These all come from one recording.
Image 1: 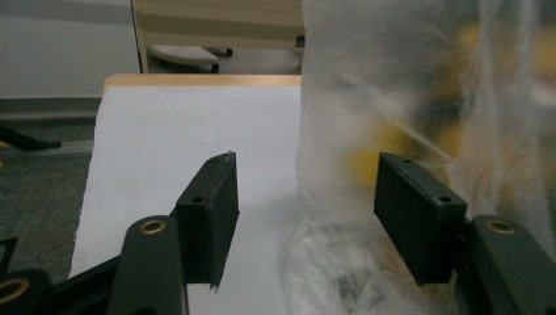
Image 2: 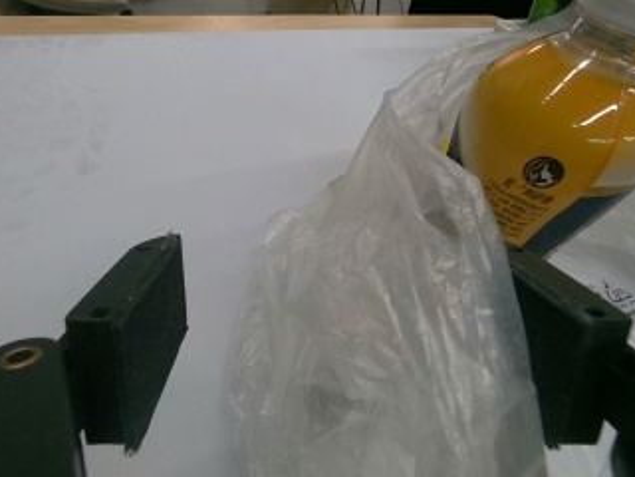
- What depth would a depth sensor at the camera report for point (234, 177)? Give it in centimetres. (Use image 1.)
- The depth is 9.6 centimeters.
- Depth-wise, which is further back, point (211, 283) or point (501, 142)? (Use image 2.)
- Farther: point (211, 283)
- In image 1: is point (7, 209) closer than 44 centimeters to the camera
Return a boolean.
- False
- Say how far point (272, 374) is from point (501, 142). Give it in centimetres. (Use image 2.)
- approx 12.4 centimeters
